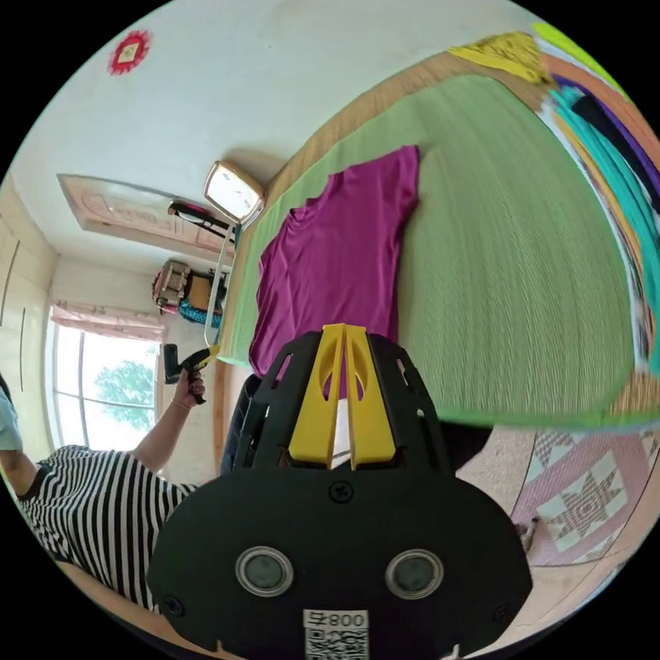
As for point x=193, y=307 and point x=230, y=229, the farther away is point x=193, y=307.
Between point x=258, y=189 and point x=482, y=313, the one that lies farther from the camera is point x=258, y=189.
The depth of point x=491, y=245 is 0.20 m.
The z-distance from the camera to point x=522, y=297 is 0.17 m.
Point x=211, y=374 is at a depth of 3.14 m.
